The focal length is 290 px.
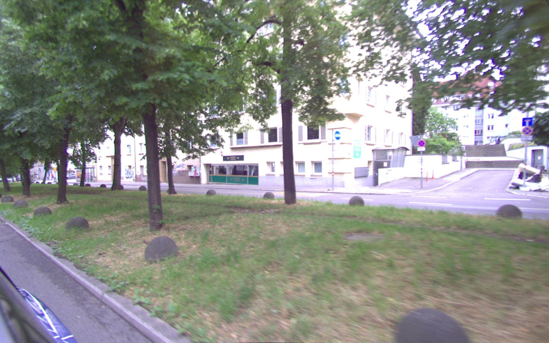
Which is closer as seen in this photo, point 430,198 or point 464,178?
point 430,198

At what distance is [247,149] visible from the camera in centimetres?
2561

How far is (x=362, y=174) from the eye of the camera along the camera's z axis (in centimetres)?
2149

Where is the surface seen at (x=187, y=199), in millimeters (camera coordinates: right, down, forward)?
(-3492, 1176, 12012)

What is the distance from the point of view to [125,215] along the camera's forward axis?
8393 millimetres

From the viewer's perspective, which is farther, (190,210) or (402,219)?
(190,210)

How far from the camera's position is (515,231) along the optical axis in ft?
16.2

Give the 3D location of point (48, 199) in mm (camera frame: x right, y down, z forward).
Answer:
(-11990, 1508, 15417)

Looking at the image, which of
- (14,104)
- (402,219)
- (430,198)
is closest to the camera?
(402,219)

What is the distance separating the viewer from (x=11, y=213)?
10583 mm

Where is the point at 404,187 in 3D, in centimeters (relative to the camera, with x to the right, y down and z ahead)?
(858, 106, 1820)

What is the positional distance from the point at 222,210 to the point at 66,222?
4.30m

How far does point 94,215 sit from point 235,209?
424cm

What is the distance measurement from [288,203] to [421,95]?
524 cm

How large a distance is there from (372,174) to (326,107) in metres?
17.3

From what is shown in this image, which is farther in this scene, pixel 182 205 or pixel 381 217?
pixel 182 205

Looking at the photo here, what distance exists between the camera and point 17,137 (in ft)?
52.4

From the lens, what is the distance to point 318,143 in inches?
812

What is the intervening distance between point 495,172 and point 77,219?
3247 cm

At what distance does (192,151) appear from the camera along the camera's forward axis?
383 inches

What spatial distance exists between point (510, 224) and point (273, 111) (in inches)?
303

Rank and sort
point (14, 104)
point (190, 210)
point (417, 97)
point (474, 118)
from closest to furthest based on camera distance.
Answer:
1. point (417, 97)
2. point (190, 210)
3. point (14, 104)
4. point (474, 118)

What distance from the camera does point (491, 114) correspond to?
2780 inches
